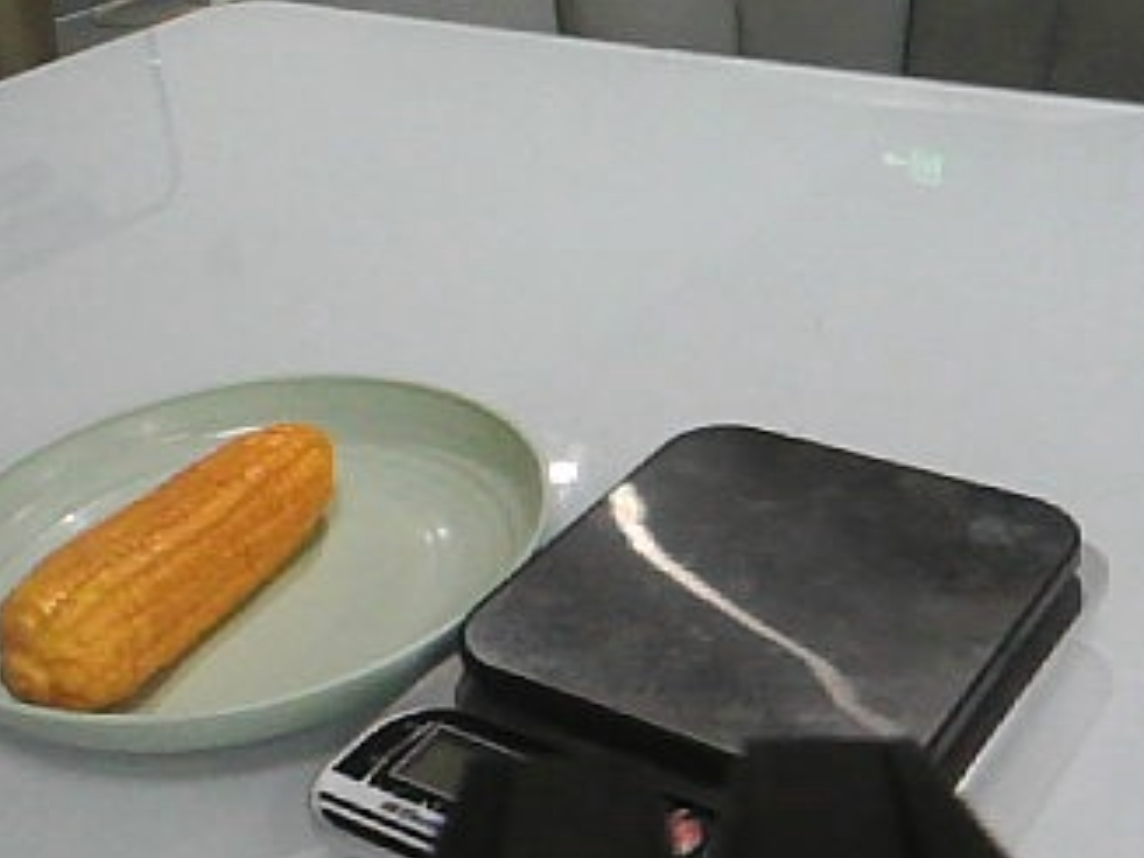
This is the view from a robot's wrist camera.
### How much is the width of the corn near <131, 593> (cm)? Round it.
4 centimetres

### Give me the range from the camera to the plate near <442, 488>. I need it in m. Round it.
0.59 metres

